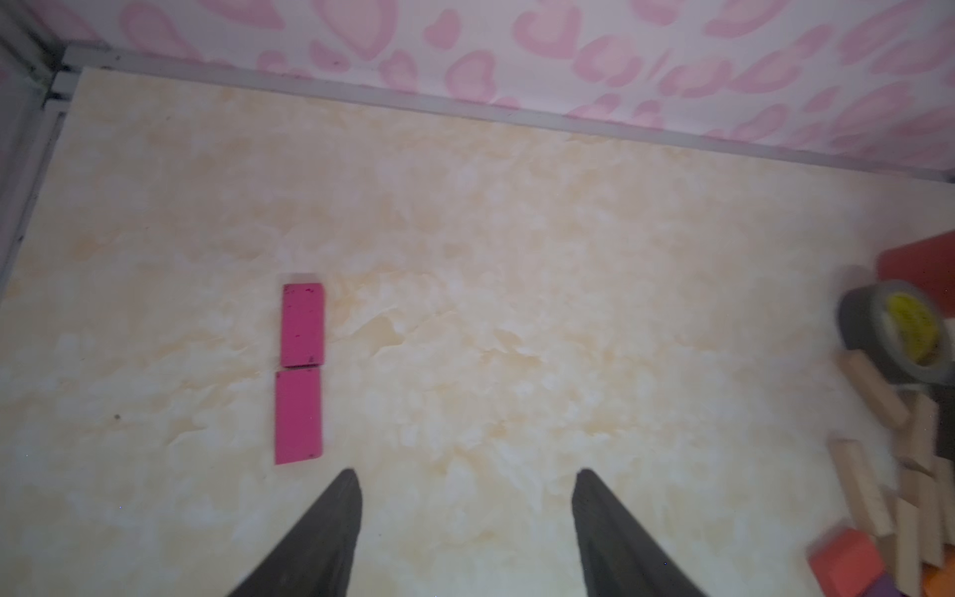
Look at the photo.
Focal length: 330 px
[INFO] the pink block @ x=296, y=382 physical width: 0.031 m
